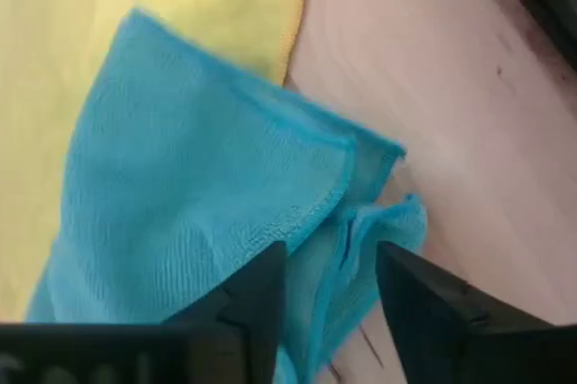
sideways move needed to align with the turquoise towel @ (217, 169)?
4.6 centimeters to the left
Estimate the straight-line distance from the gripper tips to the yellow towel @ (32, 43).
roughly 23.6 centimeters
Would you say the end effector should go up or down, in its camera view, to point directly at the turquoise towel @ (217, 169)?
up
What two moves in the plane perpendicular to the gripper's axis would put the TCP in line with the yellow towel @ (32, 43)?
17.8 centimeters to the left, 6.9 centimeters up
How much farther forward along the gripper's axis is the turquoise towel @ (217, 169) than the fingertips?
roughly 4.8 centimeters
